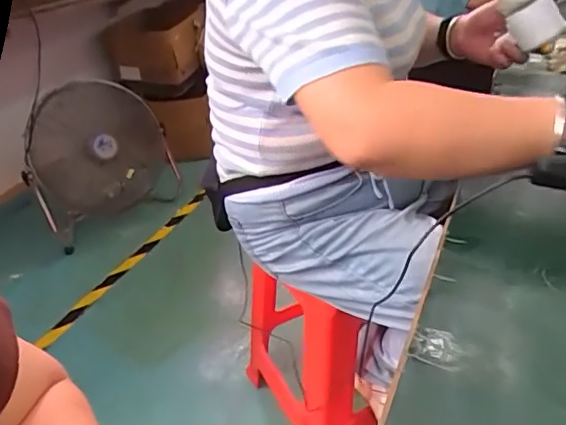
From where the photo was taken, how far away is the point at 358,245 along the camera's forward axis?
2.293 ft

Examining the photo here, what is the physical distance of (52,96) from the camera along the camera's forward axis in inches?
59.35

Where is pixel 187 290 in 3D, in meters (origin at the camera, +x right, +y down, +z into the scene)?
(-0.290, 0.238, 1.562)

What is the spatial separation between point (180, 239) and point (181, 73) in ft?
2.251

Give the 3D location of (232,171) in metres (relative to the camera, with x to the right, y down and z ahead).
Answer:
(-0.074, -0.059, 0.748)

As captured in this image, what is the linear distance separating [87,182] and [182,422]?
79.4 centimetres

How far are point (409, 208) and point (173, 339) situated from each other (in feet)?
2.784

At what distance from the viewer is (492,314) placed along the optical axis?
381 millimetres

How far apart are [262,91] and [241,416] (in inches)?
32.93

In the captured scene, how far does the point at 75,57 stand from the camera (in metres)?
1.558

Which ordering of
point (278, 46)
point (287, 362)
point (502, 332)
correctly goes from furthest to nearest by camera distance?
point (287, 362)
point (278, 46)
point (502, 332)

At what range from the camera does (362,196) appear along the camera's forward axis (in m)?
0.737

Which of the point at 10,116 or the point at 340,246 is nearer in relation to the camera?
the point at 340,246

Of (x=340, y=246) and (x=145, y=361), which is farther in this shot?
(x=145, y=361)

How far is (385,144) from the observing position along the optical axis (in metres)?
0.486

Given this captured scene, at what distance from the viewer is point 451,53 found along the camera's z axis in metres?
0.756

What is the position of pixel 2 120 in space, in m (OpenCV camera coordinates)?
(-0.825, -0.272, 1.516)

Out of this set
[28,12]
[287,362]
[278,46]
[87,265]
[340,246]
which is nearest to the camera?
[278,46]

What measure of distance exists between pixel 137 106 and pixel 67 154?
0.869 feet

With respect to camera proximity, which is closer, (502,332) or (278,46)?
(502,332)

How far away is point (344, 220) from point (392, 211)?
0.071m

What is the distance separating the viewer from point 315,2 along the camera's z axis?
1.658ft

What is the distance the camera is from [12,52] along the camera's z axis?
136.6 centimetres
